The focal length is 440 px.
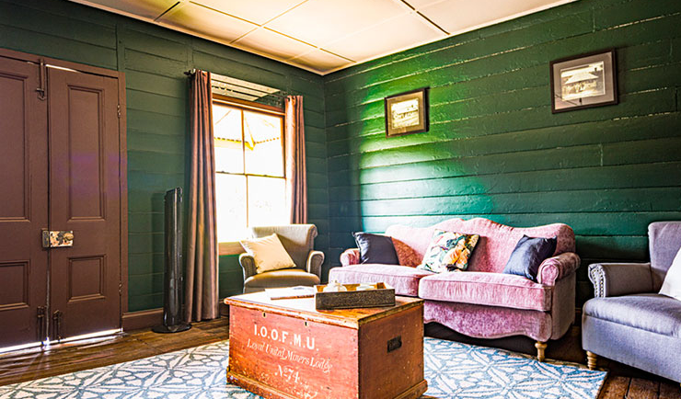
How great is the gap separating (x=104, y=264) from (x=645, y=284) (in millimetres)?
4258

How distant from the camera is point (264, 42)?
191 inches

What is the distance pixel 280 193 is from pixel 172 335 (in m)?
2.17

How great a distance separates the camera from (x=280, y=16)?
4192 mm

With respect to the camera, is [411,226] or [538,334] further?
[411,226]

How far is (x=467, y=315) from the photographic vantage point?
3339mm

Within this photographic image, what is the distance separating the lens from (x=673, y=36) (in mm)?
3457

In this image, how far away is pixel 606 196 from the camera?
12.2 ft

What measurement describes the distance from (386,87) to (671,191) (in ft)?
9.88

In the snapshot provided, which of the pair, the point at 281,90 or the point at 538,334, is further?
the point at 281,90

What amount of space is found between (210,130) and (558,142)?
3348 mm

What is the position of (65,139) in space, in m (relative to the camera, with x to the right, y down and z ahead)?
(-2.32, -0.51, 3.71)

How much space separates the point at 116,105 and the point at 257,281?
6.76 feet

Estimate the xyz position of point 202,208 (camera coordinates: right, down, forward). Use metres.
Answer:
(-1.38, 0.09, 4.41)

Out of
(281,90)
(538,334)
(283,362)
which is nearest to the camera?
(283,362)

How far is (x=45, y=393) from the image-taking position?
2520 mm

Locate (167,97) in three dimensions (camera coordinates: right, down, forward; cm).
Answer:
(-173, -101, 439)

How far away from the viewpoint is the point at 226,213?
488 cm

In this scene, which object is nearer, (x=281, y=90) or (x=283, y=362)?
(x=283, y=362)

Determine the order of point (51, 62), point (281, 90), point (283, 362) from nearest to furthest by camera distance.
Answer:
1. point (283, 362)
2. point (51, 62)
3. point (281, 90)

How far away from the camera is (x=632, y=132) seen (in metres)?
3.63

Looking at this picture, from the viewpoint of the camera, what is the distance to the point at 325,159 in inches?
234

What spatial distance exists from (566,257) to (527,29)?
222 centimetres
